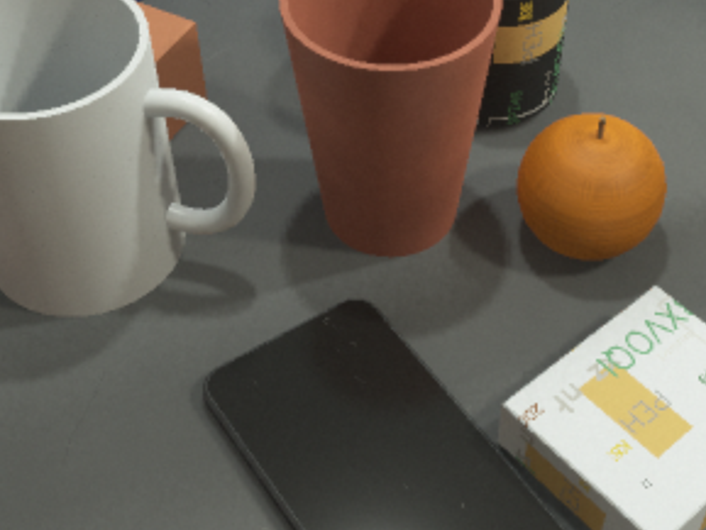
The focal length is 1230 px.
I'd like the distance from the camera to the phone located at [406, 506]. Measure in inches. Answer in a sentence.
Measured from the camera, the phone located at [406, 506] is 16.8 inches away.

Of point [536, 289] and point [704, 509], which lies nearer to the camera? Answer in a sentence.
Of point [536, 289] and point [704, 509], nearest the camera position is point [704, 509].

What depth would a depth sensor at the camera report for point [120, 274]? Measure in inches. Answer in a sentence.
Point [120, 274] appears at a camera distance of 19.1 inches.

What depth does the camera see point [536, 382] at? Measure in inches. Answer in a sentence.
The distance from the camera to point [536, 382] is 17.2 inches.

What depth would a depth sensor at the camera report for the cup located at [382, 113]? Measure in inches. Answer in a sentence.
The distance from the camera to the cup located at [382, 113] is 17.2 inches.

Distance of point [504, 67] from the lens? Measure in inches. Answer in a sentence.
Point [504, 67] has a depth from the camera of 20.7 inches.

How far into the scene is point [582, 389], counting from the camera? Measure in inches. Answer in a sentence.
By my estimate, point [582, 389] is 17.1 inches from the camera.

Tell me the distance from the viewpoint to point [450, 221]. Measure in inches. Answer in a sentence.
By my estimate, point [450, 221] is 20.2 inches from the camera.

